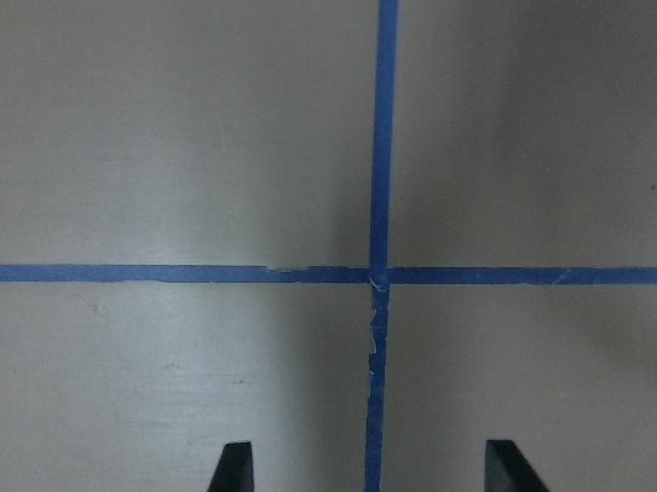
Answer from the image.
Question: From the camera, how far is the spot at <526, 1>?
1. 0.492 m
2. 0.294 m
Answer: 2. 0.294 m

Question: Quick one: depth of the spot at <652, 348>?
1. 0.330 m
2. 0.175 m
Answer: 1. 0.330 m

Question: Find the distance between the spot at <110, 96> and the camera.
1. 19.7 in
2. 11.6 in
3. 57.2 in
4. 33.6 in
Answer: 2. 11.6 in

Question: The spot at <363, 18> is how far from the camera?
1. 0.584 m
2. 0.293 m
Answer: 2. 0.293 m

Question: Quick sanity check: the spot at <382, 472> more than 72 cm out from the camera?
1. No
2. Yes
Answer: 1. No

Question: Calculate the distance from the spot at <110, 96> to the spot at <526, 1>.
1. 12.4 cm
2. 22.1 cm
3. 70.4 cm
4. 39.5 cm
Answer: 2. 22.1 cm

